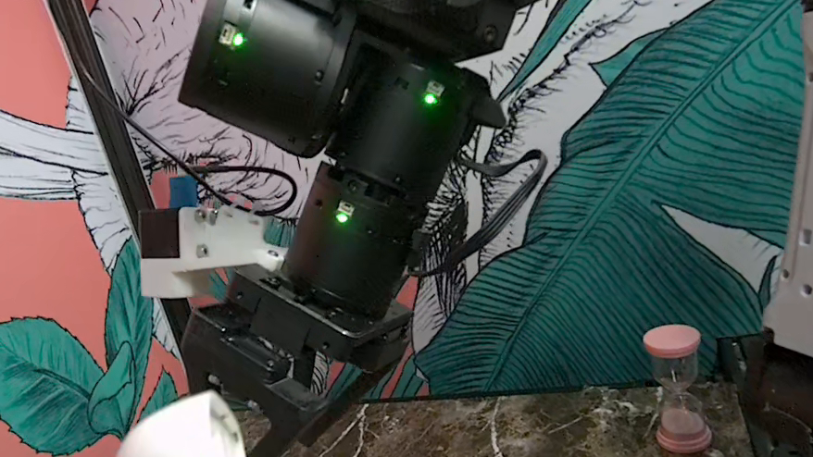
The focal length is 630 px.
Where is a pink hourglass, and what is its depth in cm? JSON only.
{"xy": [669, 342], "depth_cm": 54.4}
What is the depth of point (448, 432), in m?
0.709
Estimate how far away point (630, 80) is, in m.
0.647
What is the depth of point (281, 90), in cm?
24.9
